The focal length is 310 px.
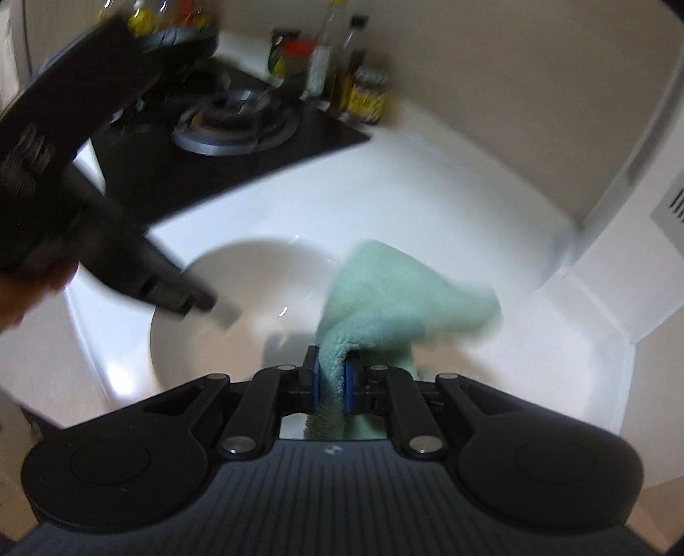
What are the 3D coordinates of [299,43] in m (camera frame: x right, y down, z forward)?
(-0.064, -0.470, 0.517)

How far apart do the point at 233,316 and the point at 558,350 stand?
0.35 m

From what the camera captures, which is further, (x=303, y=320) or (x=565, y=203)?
(x=565, y=203)

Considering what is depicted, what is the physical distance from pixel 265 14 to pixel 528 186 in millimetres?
762

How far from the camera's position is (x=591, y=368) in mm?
282

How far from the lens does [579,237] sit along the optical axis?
1.151 feet

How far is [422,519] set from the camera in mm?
36

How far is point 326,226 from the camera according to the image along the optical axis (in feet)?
1.13

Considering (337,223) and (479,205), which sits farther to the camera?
(479,205)

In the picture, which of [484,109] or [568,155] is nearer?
[568,155]

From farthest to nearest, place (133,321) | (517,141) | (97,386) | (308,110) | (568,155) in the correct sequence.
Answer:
(308,110), (517,141), (568,155), (133,321), (97,386)

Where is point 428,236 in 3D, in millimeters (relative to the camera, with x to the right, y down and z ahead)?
(115, -47, 363)

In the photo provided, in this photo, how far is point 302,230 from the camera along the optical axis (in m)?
0.33

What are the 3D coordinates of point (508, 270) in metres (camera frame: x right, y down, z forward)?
(0.223, -0.008, 0.356)

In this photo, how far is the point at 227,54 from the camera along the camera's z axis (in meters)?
0.70

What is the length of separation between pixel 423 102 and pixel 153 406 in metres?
0.59

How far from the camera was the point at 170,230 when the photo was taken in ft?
0.99

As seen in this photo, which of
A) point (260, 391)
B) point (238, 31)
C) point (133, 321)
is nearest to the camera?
point (260, 391)

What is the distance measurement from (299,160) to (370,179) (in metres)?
0.10

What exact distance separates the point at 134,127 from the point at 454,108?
0.54 m

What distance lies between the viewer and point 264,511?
1.50 inches

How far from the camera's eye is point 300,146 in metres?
0.43

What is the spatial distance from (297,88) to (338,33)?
14.4 centimetres
